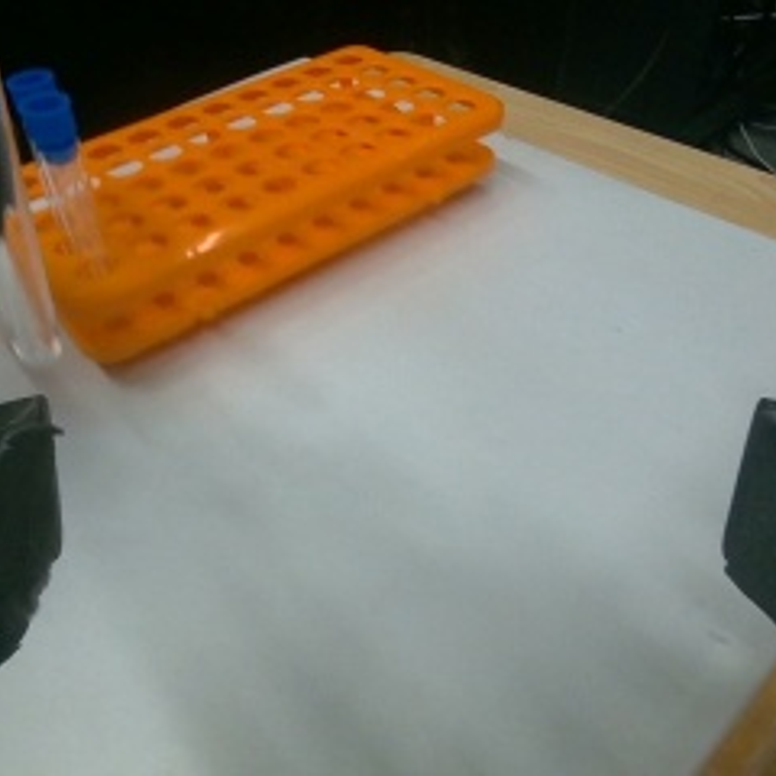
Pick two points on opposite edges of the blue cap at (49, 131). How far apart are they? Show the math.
Real size ≈ 2.1 cm
Edges: (41, 96), (56, 158)
Size in the image = sqrt((56 - 41)^2 + (158 - 96)^2) = 64 px
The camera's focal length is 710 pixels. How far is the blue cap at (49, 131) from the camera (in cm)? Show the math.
Depth = focal length * real size / size in the image = 710 * 2.1 / 64 = 23.3 cm
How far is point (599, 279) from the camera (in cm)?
32.4
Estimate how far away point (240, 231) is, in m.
0.293
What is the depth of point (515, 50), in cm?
140.3
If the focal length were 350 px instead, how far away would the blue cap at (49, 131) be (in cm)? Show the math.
Depth = focal length * real size / size in the image = 350 * 2.1 / 64 = 11.5 cm
